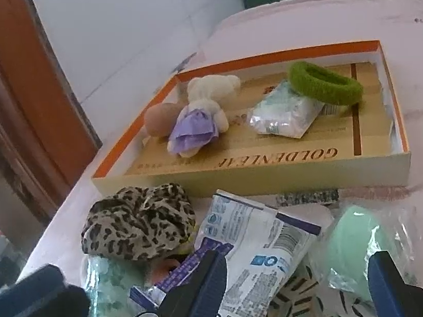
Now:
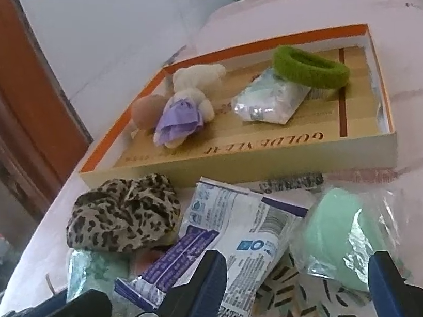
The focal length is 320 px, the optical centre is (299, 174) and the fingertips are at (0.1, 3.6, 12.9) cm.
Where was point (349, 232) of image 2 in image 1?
[367, 247]
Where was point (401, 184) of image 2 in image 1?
[413, 201]
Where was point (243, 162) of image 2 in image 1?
[259, 175]
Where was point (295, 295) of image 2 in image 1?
[313, 306]
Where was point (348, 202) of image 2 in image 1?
[365, 218]
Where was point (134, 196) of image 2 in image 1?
[150, 206]
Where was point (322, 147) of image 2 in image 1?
[337, 164]
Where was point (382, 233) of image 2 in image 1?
[397, 249]
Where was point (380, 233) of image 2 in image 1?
[396, 248]
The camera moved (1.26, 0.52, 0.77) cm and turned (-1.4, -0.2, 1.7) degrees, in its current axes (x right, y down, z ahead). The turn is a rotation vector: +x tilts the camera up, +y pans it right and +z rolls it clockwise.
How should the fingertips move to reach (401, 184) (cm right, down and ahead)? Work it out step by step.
Match in image 1: (413, 201)
Lens distortion: too large to triangulate
Depth by eye ≈ 21.1 cm
Right of the camera ≈ 6.9 cm
Down from the camera ≈ 0.6 cm
From the fingertips = (right, down, depth) − fingertips = (6.9, 0.6, 21.1) − (0.1, 3.6, 12.9) = (6.8, -3.0, 8.2) cm
Would the fingertips close on that exact spot? no
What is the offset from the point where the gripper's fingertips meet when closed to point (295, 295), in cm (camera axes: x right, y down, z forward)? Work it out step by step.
Match in image 1: (313, 306)
Lens distortion: small
With the camera's turn undone = (313, 306) rotated by (1.4, 0.2, -1.7) degrees = (318, 296)
Parallax in x = 318 − 295 = 23 px
Pixels from centre = 318 − 299 = 19 px
Depth = (focal length × move right − pixels from centre × move ahead) ÷ parallax = (320 × 1.26 − 19 × 0.77) ÷ 23 = (403.2 − 14.63) ÷ 23 = 388.57 ÷ 23 = 16.9 cm
Right of the camera ≈ -0.2 cm
Down from the camera ≈ 6.7 cm
From the fingertips = (right, down, depth) − fingertips = (-0.2, 6.7, 16.9) − (0.1, 3.6, 12.9) = (-0.3, 3.1, 4.0) cm
Would the fingertips close on that exact spot? no
